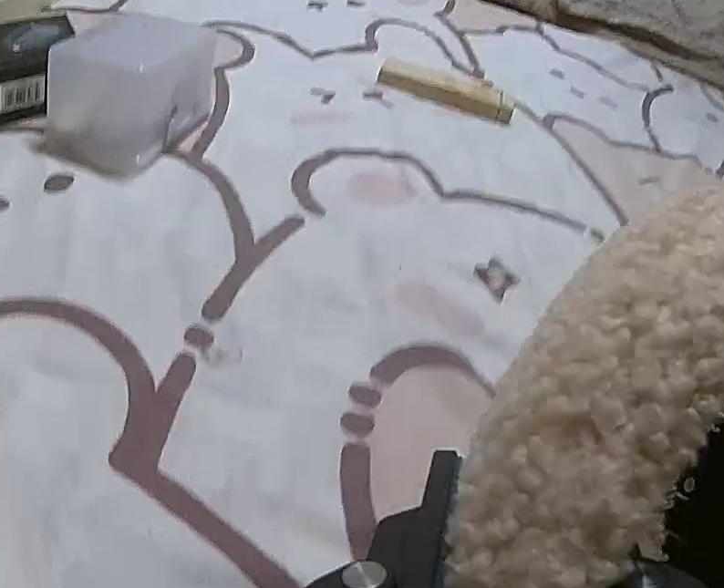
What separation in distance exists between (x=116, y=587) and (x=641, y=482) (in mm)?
155

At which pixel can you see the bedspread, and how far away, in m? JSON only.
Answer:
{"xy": [48, 386], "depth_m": 0.196}

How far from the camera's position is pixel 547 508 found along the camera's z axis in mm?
69

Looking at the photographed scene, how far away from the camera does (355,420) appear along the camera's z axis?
0.717 ft

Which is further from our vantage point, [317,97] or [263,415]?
[317,97]

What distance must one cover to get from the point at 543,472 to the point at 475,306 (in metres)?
0.213

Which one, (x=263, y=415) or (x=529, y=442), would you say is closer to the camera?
(x=529, y=442)

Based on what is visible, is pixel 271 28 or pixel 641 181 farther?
pixel 271 28

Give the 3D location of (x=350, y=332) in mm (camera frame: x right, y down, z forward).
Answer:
(-5, 17, 253)

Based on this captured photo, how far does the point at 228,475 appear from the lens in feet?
0.616

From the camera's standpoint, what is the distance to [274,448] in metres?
0.201

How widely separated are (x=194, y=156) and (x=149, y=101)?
47 millimetres

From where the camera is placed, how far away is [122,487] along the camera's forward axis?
0.172 m

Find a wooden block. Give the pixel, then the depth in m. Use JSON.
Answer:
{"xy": [448, 92], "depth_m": 0.458}

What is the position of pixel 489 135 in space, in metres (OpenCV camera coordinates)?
(0.100, -0.131, 0.439)

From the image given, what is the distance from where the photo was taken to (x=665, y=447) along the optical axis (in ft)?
0.204

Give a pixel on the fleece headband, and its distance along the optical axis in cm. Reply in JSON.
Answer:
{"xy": [577, 428], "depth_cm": 7.0}

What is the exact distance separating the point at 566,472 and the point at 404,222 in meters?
0.262

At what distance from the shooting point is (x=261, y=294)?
0.260m

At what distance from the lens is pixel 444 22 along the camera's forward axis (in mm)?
624
